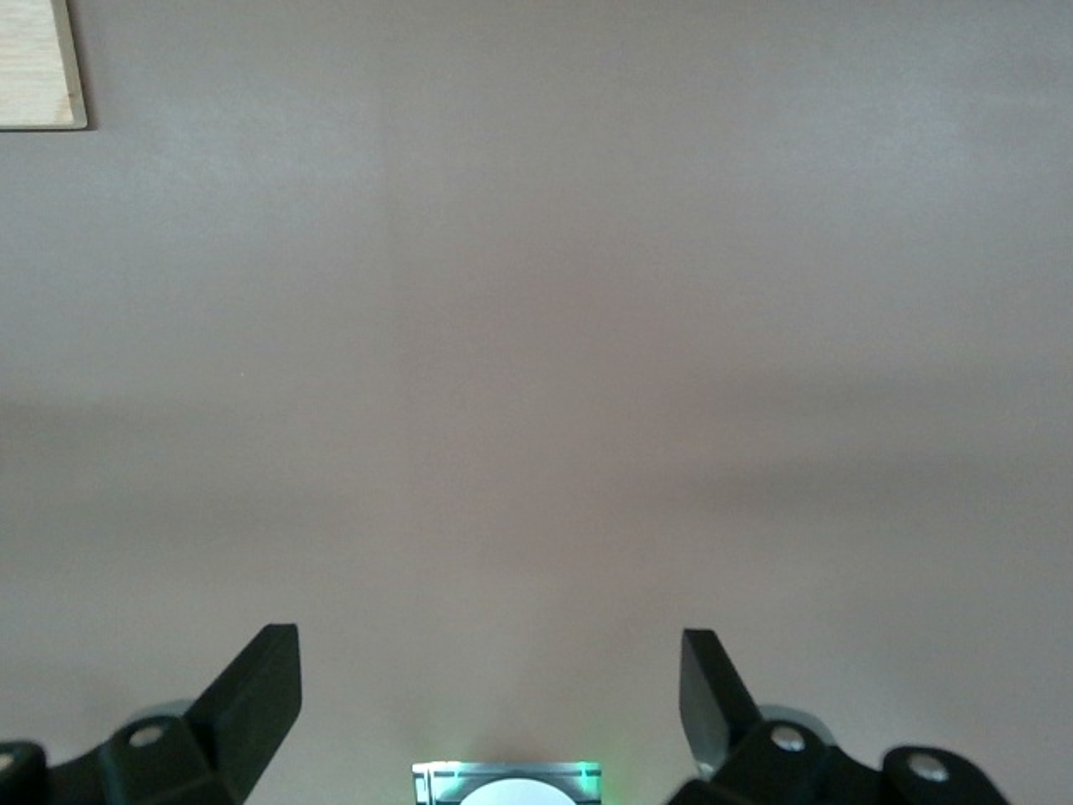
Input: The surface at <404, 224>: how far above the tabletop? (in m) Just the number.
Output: 0.000
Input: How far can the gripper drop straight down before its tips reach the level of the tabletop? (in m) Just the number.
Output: 0.409
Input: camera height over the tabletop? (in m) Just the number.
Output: 0.553
